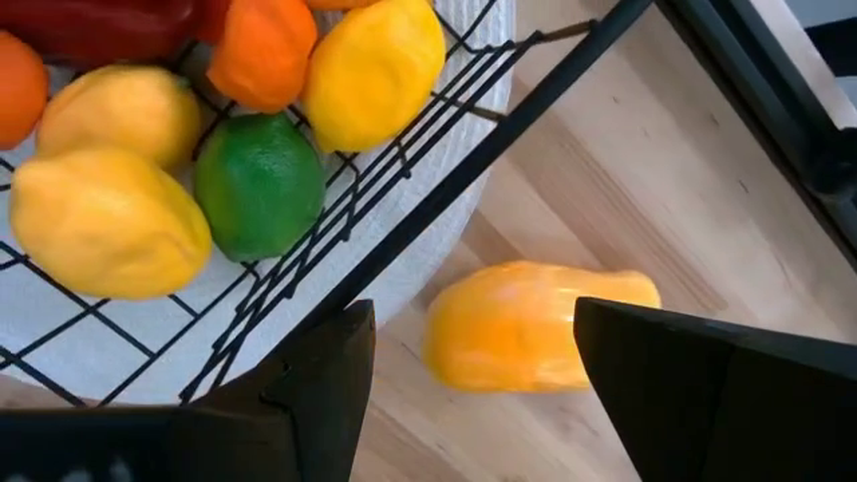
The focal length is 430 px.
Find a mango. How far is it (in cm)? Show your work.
Location: (537, 328)
Edge pixels: (541, 263), (541, 392)
Span in the image = 392 - 263 = 129 px
Actual span ≈ 5.8 cm
Distance = focal length * actual span / span in the image = 430 * 5.8 / 129 = 19.3 cm
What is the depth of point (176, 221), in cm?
14.4
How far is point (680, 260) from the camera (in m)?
0.236
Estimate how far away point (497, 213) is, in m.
0.225
